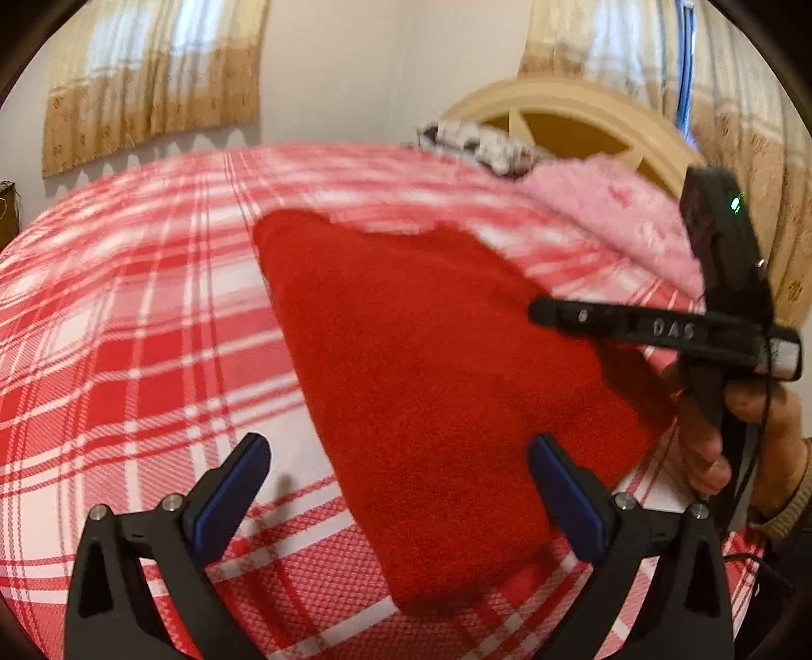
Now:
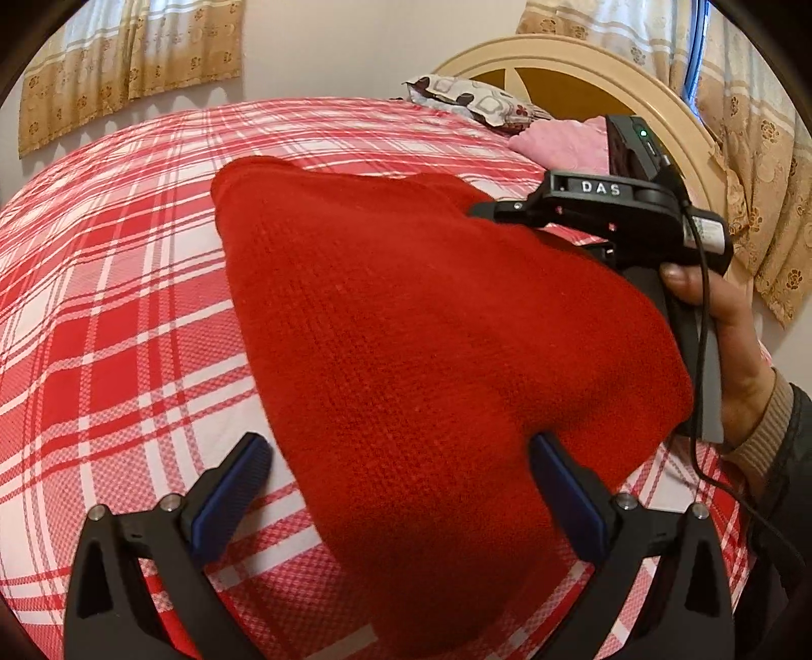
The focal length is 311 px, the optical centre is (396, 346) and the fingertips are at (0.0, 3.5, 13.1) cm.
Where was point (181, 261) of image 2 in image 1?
[219, 296]
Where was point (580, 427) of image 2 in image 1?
[572, 432]
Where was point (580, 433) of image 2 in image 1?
[573, 435]
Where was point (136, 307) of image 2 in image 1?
[179, 334]
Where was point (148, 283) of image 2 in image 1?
[190, 313]
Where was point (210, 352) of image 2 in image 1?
[250, 374]
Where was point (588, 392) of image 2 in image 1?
[577, 403]
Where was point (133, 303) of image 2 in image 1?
[176, 330]
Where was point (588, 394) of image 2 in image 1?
[578, 404]
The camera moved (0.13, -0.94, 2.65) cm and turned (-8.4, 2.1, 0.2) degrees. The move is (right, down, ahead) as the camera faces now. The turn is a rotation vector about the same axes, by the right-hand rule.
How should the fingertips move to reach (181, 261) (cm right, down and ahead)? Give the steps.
Match in image 1: (219, 296)
Lens distortion: too large to triangulate
Depth by eye ≈ 15.2 cm
Right of the camera ≈ -13.1 cm
Down from the camera ≈ -5.2 cm
Offset = (right, down, depth) - fingertips = (-13.1, -5.2, 15.2) - (0.0, 3.5, 13.1) = (-13.1, -8.7, 2.1) cm
If I closed now, would that point be between the fingertips? no
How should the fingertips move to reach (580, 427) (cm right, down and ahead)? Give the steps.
Match in image 1: (572, 432)
Lens distortion: too large to triangulate
Depth by eye ≈ 11.3 cm
Right of the camera ≈ 7.9 cm
Down from the camera ≈ 3.5 cm
Offset = (right, down, depth) - fingertips = (7.9, 3.5, 11.3) - (0.0, 3.5, 13.1) = (7.9, 0.0, -1.8) cm
If I closed now, would that point be between the fingertips? no
